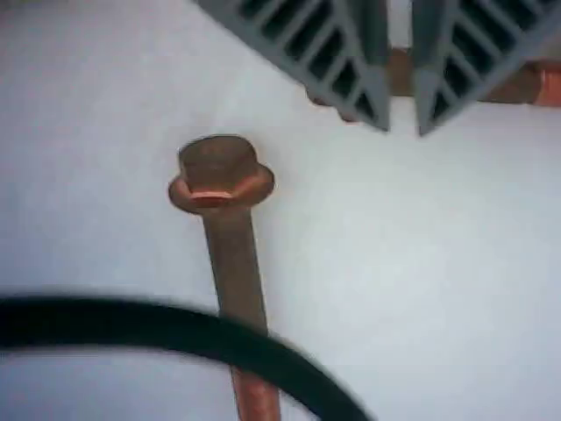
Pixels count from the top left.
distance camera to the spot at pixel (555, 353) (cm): 13.9
